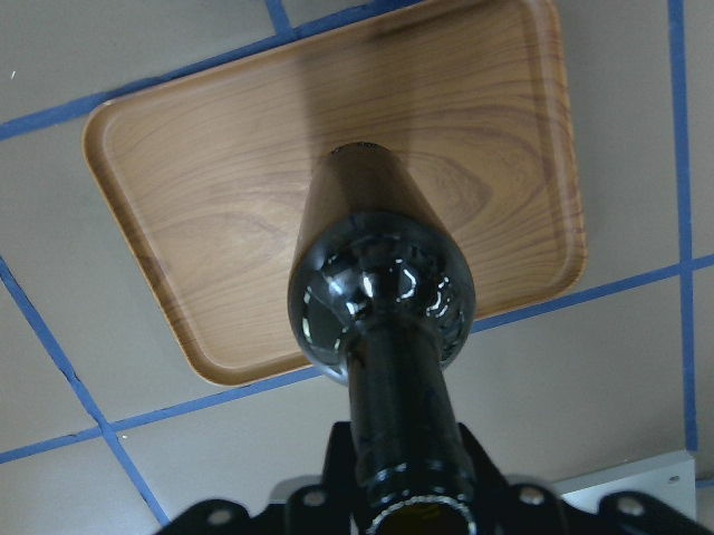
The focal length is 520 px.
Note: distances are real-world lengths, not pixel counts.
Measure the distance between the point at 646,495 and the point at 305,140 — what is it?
28.9cm

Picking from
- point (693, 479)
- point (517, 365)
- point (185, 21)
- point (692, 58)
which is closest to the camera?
point (185, 21)

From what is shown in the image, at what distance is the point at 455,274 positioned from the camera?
7.47 inches

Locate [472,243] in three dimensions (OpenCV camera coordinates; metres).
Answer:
(0.083, -0.019, 0.382)

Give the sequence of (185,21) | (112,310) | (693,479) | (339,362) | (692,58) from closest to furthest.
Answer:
(339,362) < (185,21) < (692,58) < (112,310) < (693,479)

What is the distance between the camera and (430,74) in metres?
0.333

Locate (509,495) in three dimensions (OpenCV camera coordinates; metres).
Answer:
(0.033, 0.049, 0.113)

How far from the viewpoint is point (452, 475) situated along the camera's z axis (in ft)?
0.377

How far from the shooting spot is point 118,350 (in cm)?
40.1

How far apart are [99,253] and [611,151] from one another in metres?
0.369

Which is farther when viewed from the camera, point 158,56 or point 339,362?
point 158,56

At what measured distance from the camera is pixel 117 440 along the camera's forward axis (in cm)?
43.6

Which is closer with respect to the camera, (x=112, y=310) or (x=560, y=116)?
(x=560, y=116)

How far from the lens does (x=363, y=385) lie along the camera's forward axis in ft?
0.477

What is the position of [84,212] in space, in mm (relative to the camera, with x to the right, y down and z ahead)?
(-190, -39, 356)

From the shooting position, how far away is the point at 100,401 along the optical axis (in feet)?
1.374

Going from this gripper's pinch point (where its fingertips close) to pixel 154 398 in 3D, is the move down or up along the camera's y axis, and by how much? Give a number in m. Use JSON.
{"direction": "down", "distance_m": 0.048}

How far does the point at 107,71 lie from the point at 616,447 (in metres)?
0.510

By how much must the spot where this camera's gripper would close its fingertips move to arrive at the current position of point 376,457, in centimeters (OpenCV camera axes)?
(-0.9, -1.4, -4.2)

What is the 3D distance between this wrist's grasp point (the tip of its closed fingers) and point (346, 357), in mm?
34

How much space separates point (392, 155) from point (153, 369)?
25.4 centimetres

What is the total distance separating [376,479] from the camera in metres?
0.114

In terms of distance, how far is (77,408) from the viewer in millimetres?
421

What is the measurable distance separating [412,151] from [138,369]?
0.270m

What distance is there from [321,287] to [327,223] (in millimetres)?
30

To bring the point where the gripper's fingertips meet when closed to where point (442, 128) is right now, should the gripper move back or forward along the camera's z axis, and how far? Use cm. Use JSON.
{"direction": "forward", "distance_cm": 18.7}

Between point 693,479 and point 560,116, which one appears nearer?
point 560,116
